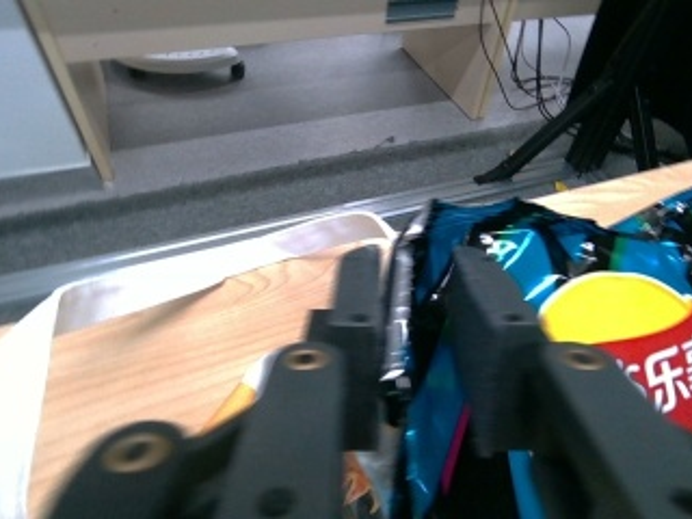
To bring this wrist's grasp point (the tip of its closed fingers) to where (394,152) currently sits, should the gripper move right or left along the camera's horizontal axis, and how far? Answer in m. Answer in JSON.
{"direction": "right", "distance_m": 0.141}

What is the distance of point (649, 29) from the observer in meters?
1.11

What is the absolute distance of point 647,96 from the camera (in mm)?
1248

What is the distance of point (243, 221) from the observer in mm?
1259

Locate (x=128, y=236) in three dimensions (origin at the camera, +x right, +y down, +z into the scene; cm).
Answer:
(-54.5, -5.7, 120.6)

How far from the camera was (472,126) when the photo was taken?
1.61 metres

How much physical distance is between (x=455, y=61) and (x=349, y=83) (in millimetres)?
392

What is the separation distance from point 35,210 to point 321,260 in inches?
47.22

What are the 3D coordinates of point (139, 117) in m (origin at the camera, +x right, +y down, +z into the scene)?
(-0.661, -0.455, 1.534)

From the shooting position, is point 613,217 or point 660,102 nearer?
point 613,217

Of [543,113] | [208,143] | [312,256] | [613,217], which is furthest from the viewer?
[543,113]

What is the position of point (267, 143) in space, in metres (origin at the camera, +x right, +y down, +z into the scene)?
(-0.244, -0.362, 1.480)

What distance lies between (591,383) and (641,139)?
1473 mm

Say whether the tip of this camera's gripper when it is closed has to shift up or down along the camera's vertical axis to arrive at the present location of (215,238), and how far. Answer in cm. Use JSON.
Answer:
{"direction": "up", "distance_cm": 6.0}

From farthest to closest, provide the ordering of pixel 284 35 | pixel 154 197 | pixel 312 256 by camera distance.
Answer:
pixel 154 197
pixel 284 35
pixel 312 256

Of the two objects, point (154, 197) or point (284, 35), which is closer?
point (284, 35)

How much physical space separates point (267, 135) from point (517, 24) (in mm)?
899

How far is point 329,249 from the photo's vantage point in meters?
0.34

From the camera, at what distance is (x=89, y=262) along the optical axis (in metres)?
1.15

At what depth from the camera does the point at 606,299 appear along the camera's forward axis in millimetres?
130

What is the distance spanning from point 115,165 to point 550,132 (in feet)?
4.11

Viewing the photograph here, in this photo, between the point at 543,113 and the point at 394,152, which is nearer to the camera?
the point at 394,152

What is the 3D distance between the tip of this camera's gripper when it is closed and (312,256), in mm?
228

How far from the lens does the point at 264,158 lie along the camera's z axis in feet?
4.70

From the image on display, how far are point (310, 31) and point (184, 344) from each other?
3.660ft

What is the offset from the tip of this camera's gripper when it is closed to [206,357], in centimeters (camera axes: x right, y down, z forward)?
(-9.7, 5.1, 16.9)

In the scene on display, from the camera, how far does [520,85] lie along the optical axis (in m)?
1.62
